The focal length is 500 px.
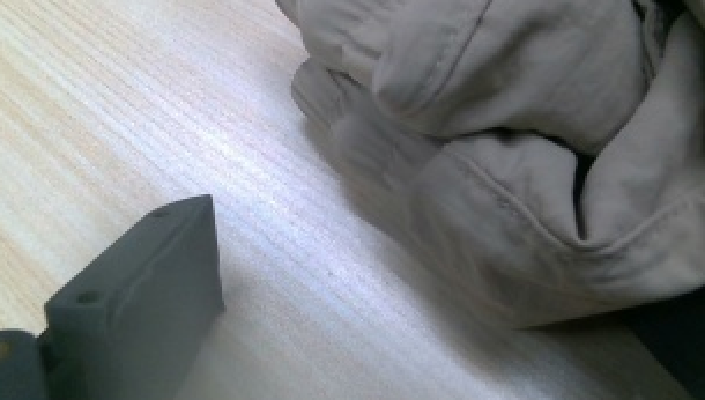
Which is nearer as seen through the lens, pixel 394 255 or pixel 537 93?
pixel 537 93

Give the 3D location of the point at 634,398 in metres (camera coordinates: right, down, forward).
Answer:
(0.053, 0.037, 0.092)

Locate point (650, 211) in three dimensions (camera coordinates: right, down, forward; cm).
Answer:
(4.4, 0.2, 7.3)

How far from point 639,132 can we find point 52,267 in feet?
0.383

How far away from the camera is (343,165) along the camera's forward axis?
0.359ft

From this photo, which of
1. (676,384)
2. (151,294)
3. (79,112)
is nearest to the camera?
(151,294)

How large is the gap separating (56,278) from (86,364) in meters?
0.056

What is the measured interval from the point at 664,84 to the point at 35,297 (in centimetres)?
12.6

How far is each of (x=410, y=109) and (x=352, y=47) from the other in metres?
0.020

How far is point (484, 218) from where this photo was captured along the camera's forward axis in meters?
0.080

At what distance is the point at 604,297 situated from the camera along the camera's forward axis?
0.245ft

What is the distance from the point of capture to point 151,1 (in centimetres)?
14.7

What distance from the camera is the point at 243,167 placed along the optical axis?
119 millimetres

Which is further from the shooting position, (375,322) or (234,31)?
(234,31)

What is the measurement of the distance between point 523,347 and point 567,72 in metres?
0.053

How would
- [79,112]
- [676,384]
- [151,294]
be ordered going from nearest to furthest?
1. [151,294]
2. [676,384]
3. [79,112]

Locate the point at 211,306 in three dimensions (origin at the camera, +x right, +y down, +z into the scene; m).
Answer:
(-0.028, 0.021, 0.102)

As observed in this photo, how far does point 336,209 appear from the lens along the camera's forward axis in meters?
0.113

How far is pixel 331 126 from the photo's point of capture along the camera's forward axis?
112 mm

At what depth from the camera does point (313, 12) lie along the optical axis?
3.85 inches

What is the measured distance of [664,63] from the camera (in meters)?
0.080

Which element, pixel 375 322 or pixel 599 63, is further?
pixel 375 322

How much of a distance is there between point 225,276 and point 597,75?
0.080 metres
